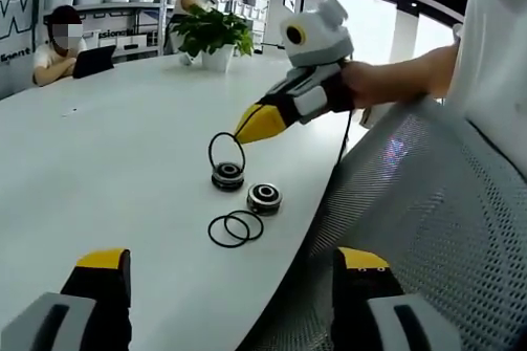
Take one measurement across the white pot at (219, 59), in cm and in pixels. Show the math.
Real size ≈ 12.7 cm
Opposite edges: (202, 59), (231, 59)
Size in the image = 231 - 202 = 29 px
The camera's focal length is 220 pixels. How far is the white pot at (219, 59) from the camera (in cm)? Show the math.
Distance from the camera = focal length * real size / size in the image = 220 * 12.7 / 29 = 96.3 cm
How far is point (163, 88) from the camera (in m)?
0.650
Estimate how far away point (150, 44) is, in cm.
255.2
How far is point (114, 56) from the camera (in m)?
1.965
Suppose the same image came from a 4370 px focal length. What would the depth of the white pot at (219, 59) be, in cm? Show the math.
Distance from the camera = focal length * real size / size in the image = 4370 * 12.7 / 29 = 1913.8 cm
